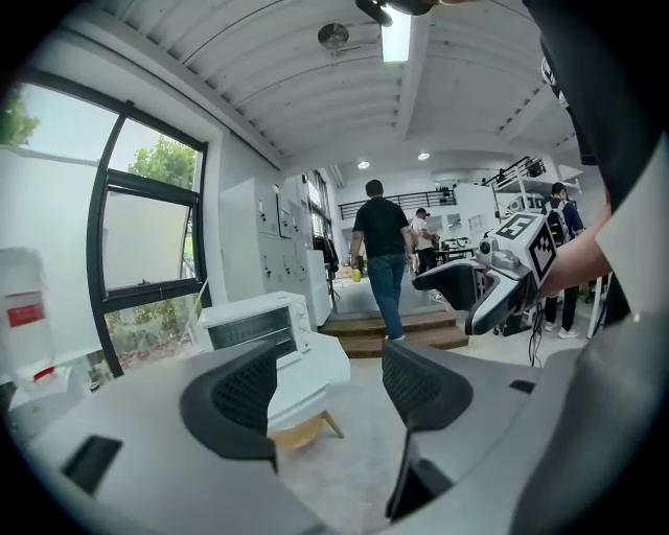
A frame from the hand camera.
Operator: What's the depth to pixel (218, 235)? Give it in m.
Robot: Maybe 1.22 metres.
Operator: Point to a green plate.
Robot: The camera can't see the green plate from here.
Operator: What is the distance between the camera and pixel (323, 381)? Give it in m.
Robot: 0.49 metres, roughly.
